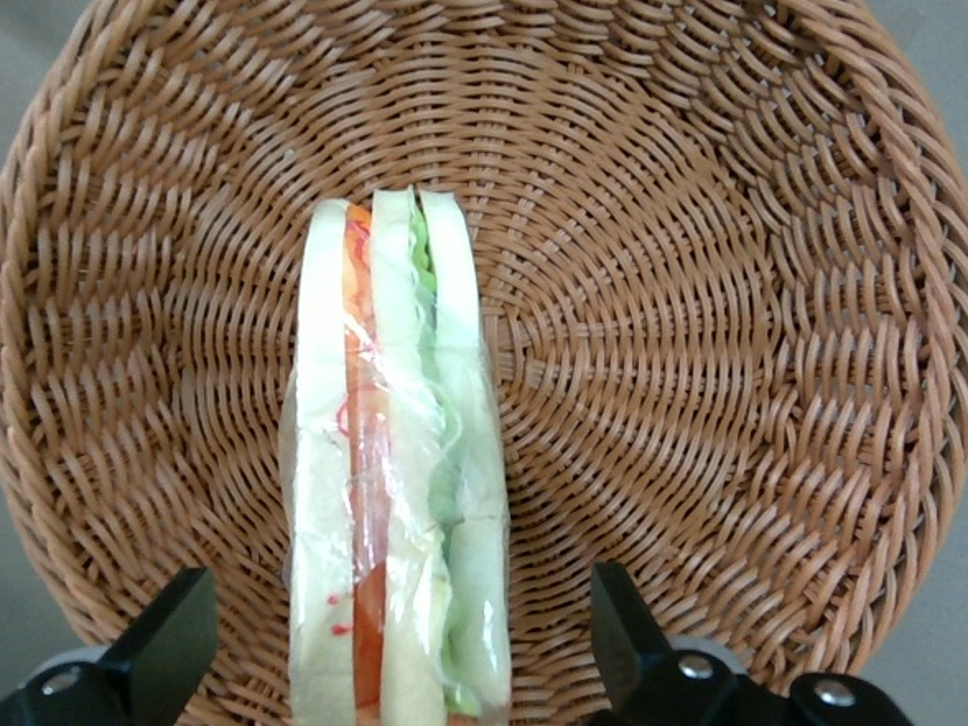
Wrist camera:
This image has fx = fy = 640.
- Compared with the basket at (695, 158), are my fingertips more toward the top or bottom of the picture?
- Bottom.
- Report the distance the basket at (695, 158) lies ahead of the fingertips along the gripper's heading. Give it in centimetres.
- 7.5 centimetres.
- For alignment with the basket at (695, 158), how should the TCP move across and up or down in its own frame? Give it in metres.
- Right: 0.099 metres / up: 0.104 metres.
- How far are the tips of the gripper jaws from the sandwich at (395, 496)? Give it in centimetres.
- 2.5 centimetres.
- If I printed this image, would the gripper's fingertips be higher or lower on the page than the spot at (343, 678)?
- Higher.
